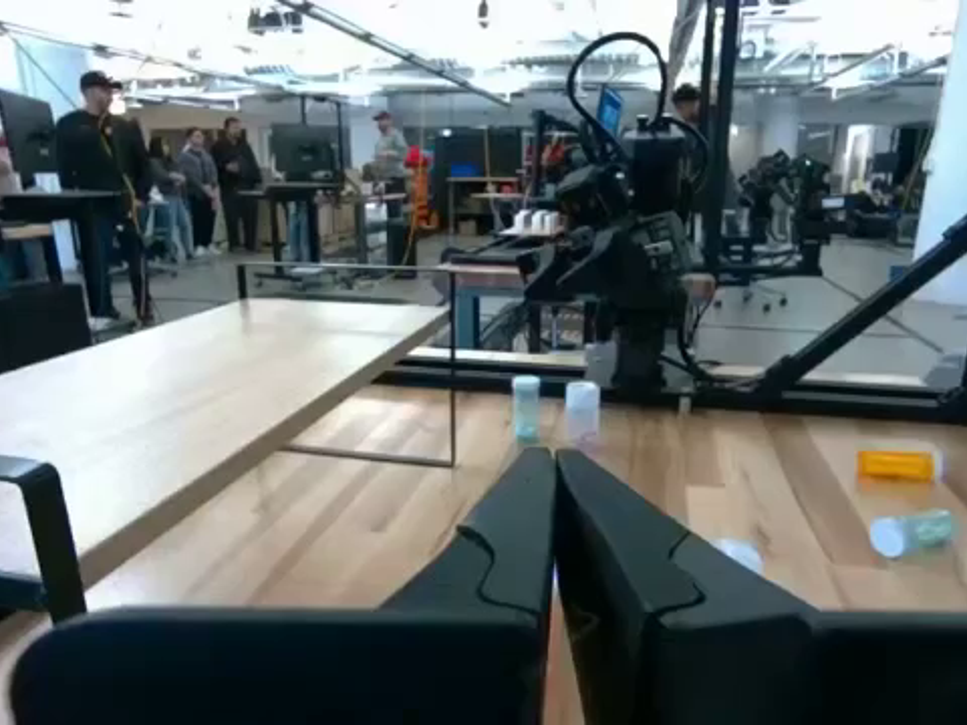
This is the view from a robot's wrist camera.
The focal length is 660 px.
Relative to the gripper, the white cap at pixel x=887, y=526 is on the right.
Along the tool axis, the white cap at pixel x=887, y=526 sits beyond the tool tip by 293 mm.
